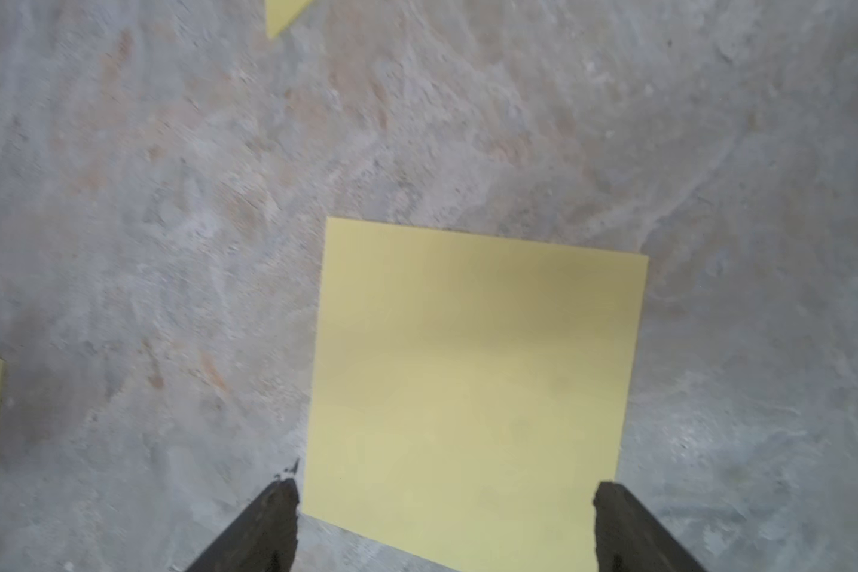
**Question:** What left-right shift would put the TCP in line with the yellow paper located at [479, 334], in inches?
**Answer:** Right: 0.6 inches.

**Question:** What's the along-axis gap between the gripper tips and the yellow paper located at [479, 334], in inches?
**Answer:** 3.5 inches.

